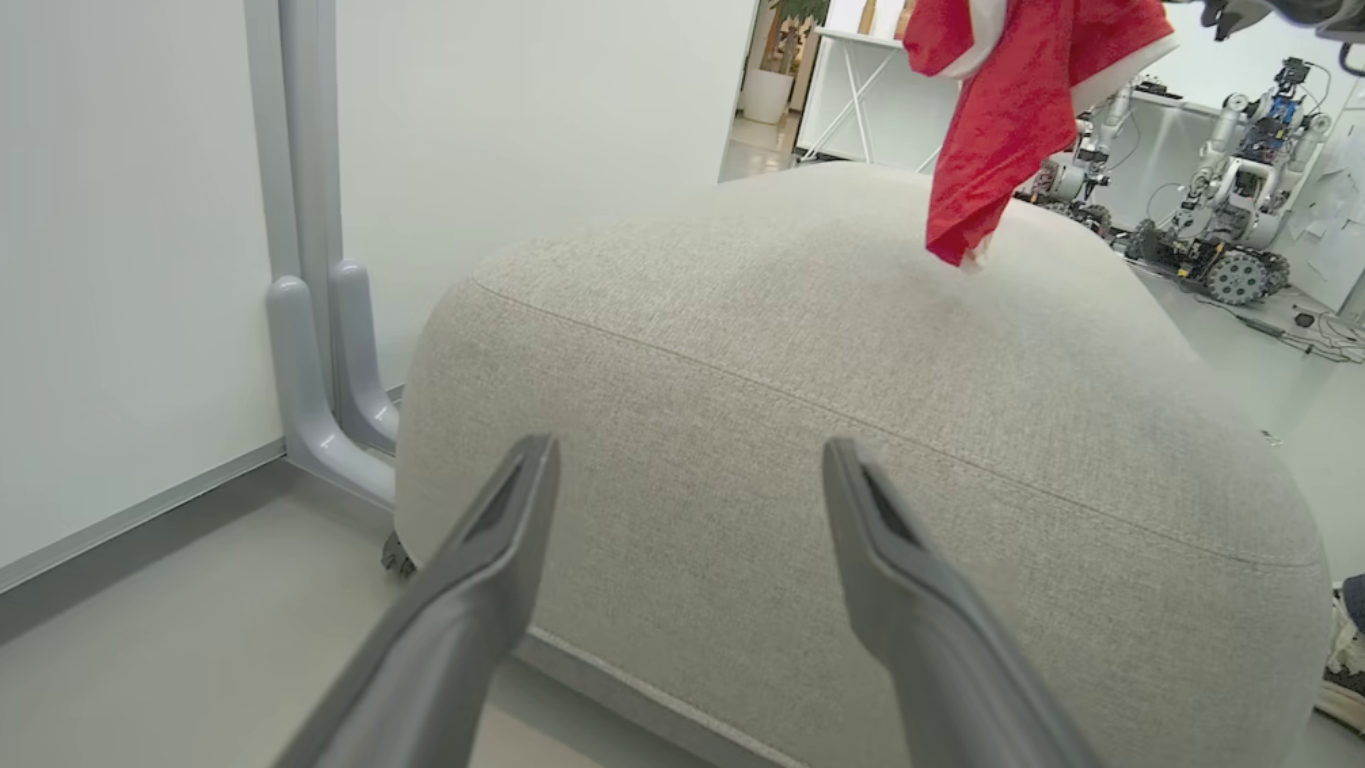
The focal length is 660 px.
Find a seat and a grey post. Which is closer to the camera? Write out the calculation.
Seat: pixel (832, 400), depth ≈ 35.5 cm
Grey post: pixel (311, 266), depth ≈ 62.9 cm
Compare the depths: 35.5 < 62.9
Closer to the camera: seat
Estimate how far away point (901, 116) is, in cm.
344.4
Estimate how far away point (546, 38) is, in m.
0.784
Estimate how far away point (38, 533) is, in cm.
49.5
